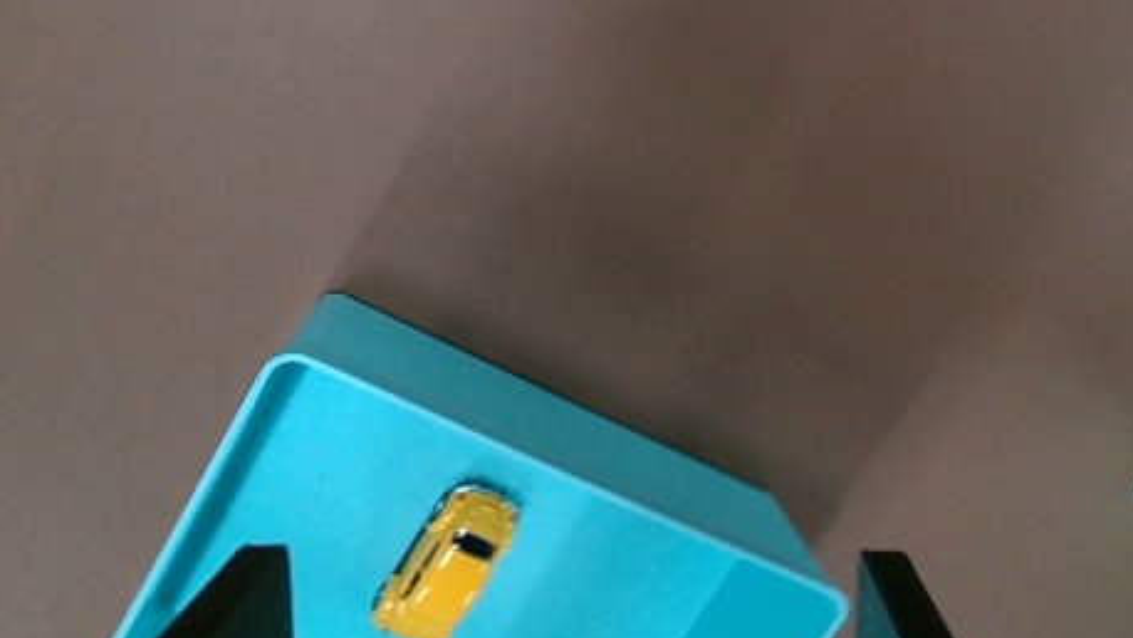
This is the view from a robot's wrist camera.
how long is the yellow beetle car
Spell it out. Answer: one hundred millimetres
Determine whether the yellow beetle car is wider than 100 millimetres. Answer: no
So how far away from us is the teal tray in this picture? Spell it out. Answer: six hundred six millimetres
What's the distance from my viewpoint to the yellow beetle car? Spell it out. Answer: five hundred thirty-three millimetres
